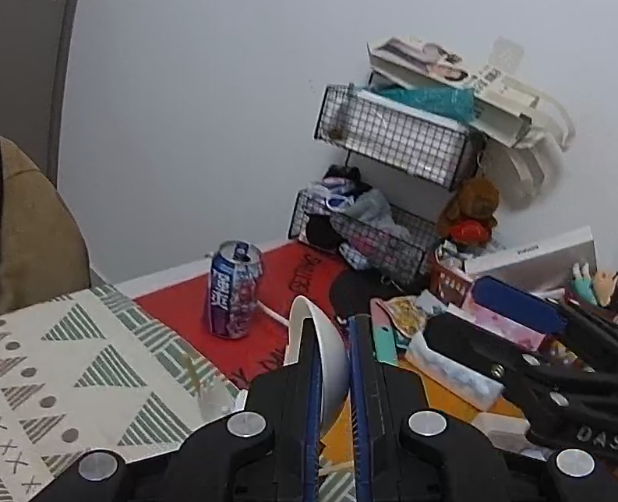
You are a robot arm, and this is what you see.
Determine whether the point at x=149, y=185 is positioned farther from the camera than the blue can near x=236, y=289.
yes

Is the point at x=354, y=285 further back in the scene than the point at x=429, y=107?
yes

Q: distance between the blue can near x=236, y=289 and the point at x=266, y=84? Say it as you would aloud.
sixty-three centimetres

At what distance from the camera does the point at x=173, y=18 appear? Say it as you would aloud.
one hundred fifteen centimetres

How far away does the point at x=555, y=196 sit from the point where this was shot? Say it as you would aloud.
seventy-four centimetres

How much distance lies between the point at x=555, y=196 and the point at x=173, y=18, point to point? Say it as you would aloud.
one hundred four centimetres

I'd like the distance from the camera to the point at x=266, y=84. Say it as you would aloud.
one hundred three centimetres

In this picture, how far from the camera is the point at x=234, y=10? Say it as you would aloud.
one hundred three centimetres

